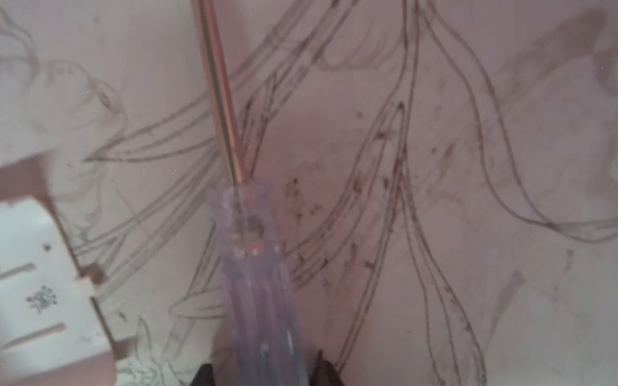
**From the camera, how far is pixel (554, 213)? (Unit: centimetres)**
Its depth is about 9cm.

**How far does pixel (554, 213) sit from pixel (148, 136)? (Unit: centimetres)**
approx 10cm

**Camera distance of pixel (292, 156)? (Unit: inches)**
About 3in from the camera.

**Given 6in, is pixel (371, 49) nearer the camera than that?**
yes

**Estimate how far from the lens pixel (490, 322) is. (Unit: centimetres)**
The depth is 10cm.

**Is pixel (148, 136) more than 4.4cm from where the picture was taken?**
yes

